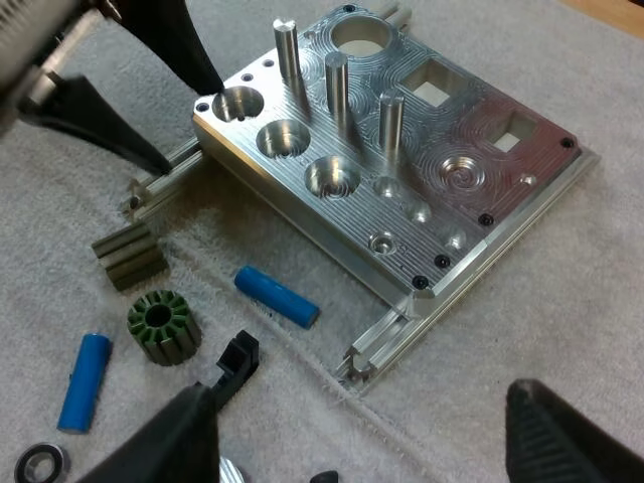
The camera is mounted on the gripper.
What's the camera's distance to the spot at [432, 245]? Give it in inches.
The camera is 16.1in from the spot at [432, 245].

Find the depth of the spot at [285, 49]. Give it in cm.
Estimated at 46.1cm.

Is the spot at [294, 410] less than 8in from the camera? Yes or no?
No

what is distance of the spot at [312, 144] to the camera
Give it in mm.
455mm or so.

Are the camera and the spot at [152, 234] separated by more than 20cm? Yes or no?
Yes

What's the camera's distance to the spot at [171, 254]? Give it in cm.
I'd say 47.0cm.

